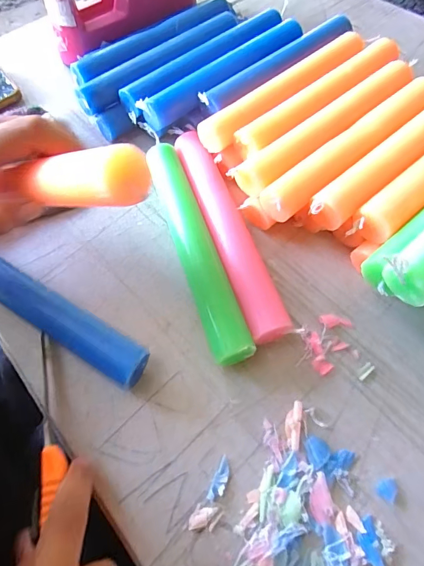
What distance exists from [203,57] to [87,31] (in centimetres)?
14.2

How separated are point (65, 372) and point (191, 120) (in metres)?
0.24

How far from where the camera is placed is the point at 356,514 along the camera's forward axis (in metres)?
0.26

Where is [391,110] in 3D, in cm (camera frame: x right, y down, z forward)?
(15.1, -14.7, 34.0)

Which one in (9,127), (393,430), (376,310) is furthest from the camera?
(376,310)

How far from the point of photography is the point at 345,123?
335mm

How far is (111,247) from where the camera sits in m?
0.34

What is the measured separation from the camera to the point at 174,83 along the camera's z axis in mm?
359

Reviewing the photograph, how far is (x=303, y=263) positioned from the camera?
331mm

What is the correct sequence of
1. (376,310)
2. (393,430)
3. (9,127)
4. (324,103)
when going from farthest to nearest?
(324,103), (376,310), (393,430), (9,127)

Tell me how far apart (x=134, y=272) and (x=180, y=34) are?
0.26 meters

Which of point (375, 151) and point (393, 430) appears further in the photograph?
point (375, 151)

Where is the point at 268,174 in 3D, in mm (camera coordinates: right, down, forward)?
(43, -85, 311)

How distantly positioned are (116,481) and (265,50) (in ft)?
1.25

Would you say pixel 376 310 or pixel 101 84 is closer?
pixel 376 310

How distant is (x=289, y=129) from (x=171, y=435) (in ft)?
0.81

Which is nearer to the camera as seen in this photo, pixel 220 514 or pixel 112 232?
pixel 220 514

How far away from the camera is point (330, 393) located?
0.941ft

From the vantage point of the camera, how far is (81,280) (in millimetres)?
326

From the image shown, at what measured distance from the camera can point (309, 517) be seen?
25.6 centimetres

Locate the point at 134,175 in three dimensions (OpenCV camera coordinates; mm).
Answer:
(-35, -49, 177)

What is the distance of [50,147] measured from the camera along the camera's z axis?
21.1 cm

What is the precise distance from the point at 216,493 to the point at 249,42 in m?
0.38
